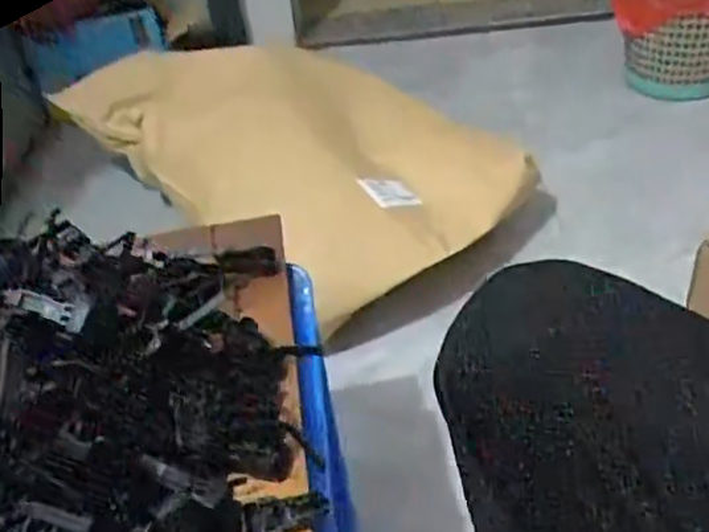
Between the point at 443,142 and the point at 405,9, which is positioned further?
the point at 405,9

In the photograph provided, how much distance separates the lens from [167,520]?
40.3cm

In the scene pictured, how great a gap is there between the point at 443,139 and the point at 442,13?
25.29 inches

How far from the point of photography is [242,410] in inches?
17.79

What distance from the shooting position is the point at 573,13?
5.060 feet

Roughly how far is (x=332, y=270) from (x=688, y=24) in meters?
0.714

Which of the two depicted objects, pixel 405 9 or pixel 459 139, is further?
pixel 405 9

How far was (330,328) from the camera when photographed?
0.968 metres

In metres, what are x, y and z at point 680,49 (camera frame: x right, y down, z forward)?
(0.544, -0.361, 1.260)

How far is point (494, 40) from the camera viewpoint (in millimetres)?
1563

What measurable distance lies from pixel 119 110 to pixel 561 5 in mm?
899

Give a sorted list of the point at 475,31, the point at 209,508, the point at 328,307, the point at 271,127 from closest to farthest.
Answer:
the point at 209,508, the point at 328,307, the point at 271,127, the point at 475,31

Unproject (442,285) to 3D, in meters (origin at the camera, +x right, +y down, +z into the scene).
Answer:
(0.113, 0.025, 0.971)

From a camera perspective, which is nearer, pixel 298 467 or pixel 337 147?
pixel 298 467

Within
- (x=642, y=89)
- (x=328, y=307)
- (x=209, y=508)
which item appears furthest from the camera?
(x=642, y=89)

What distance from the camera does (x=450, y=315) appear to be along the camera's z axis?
0.986 meters

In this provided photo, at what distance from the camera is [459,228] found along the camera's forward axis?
1015 mm

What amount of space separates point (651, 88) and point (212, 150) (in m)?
0.806

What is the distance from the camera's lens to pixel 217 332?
47.7 centimetres

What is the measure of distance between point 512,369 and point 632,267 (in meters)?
0.673

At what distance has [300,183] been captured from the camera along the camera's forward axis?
3.290ft

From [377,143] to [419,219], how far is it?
123mm

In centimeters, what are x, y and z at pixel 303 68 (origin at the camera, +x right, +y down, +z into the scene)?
(-8.0, -30.9, 117.9)
